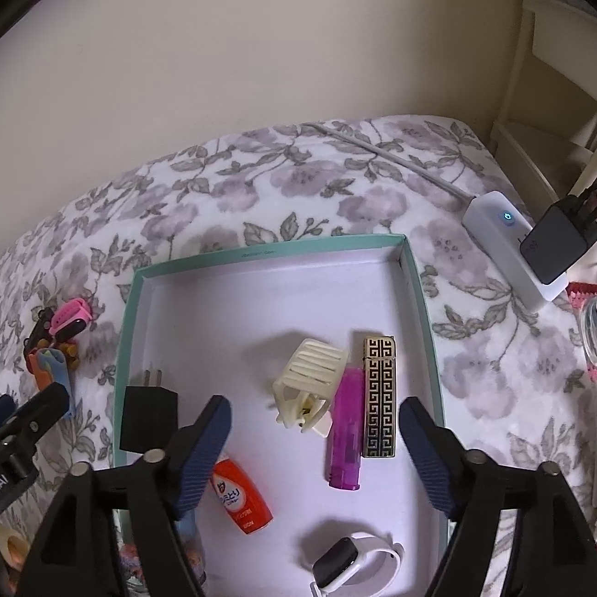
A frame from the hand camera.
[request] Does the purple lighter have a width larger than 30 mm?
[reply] No.
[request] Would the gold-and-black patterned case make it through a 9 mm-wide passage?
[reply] No.
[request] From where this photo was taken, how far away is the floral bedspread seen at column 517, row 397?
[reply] Approximately 173 mm.
